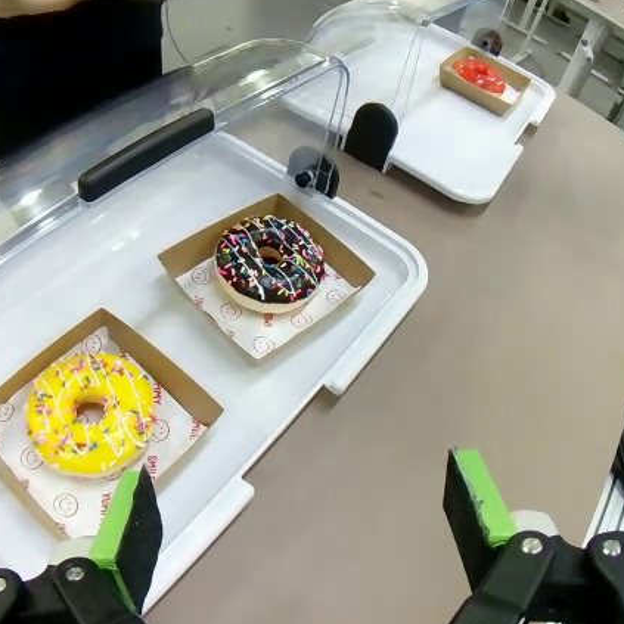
[request] If a gripper meant to grasp the leftmost of the yellow donut at <77, 447> or the red-glazed donut at <477, 71> in the image slipped onto the other one, which did it end up grasping?
1) the red-glazed donut
2) the yellow donut
[reply] 1)
[request] If the yellow donut at <77, 447> were knocked directly away from the red-glazed donut at <477, 71>, would it slide toward the right or left edge of the picture?
1) left
2) right
[reply] 1)
[request] If a grasp were aimed at the exact centre of this view, on which side of the gripper would the brown card box at <173, 379> be, left or right?
1) right
2) left
[reply] 2)
